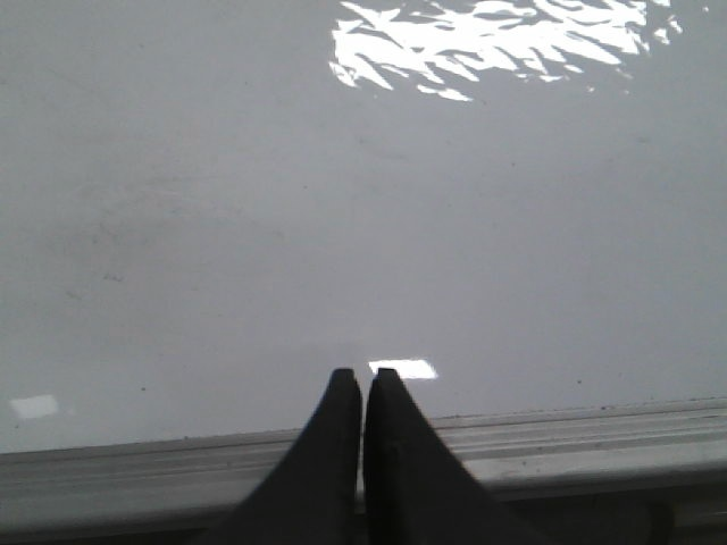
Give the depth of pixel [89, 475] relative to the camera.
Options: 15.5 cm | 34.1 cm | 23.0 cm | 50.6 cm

15.5 cm

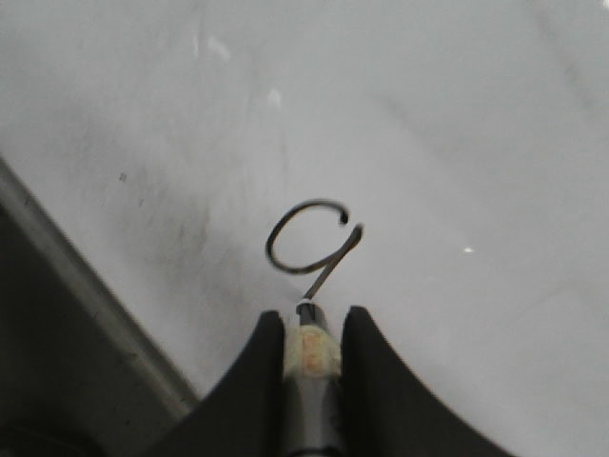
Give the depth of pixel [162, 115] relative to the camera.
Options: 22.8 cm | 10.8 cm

22.8 cm

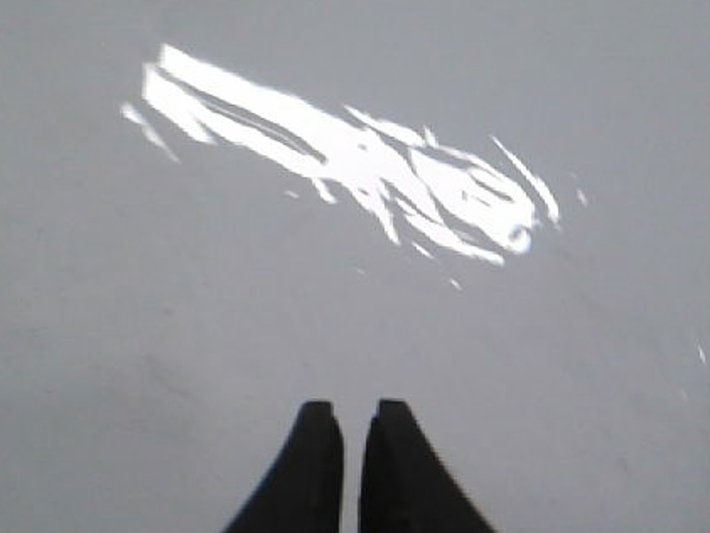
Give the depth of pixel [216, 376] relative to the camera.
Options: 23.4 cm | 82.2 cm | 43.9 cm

23.4 cm

